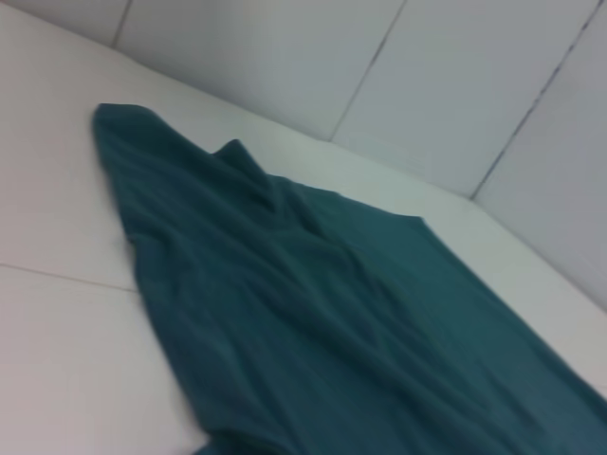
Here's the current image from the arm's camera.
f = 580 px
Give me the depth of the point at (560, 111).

about 111 centimeters

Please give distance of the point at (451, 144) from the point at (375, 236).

about 53 centimeters

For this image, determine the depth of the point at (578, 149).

about 107 centimeters

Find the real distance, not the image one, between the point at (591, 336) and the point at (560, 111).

about 50 centimeters

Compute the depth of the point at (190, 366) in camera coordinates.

about 32 centimeters

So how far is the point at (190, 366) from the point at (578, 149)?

about 97 centimeters

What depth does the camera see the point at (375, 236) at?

about 69 centimeters

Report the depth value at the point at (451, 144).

about 114 centimeters

